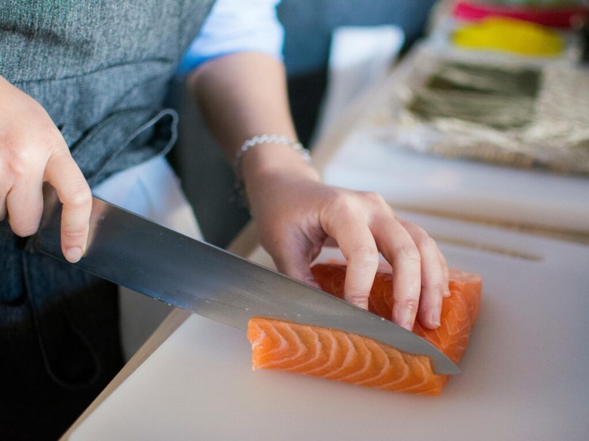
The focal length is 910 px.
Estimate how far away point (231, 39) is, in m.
0.634
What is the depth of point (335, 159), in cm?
71.5
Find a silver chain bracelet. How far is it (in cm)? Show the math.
Location: (264, 141)
Endpoints: (233, 170), (295, 139)
Apparent size = sqrt((295 - 233)^2 + (170 - 139)^2) = 69 px
Actual size: about 4.6 cm
Distance = focal length * actual size / apparent size = 910 * 4.6 / 69 = 60.7 cm
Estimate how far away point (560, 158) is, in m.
0.696
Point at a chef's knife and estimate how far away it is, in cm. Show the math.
Location: (212, 279)
Endpoints: (41, 221), (459, 371)
Apparent size = sqrt((459 - 41)^2 + (371 - 221)^2) = 444 px
Actual size: about 24.4 cm
Distance = focal length * actual size / apparent size = 910 * 24.4 / 444 = 50.0 cm
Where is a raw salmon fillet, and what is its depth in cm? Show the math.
Location: (366, 349)
Endpoints: (252, 349), (471, 327)
Apparent size = sqrt((471 - 252)^2 + (349 - 327)^2) = 220 px
Actual size: about 12.0 cm
Distance = focal length * actual size / apparent size = 910 * 12.0 / 220 = 49.6 cm
